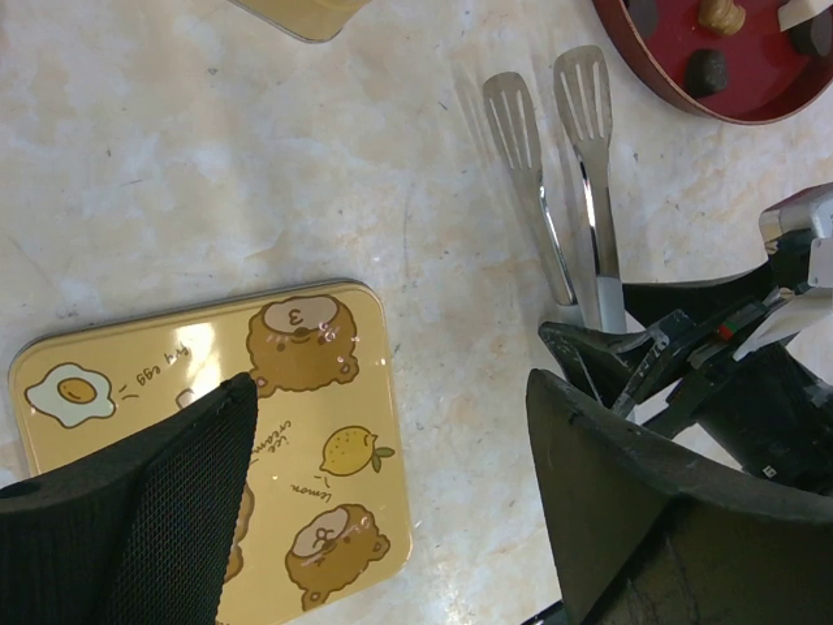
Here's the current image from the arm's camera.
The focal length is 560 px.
Starting from the middle of the photo, should the arm slide left or right to avoid the yellow cartoon lid?
right

In the camera image, if the gripper moves a little to the right, is it moving away from or toward the yellow cartoon lid?
away from

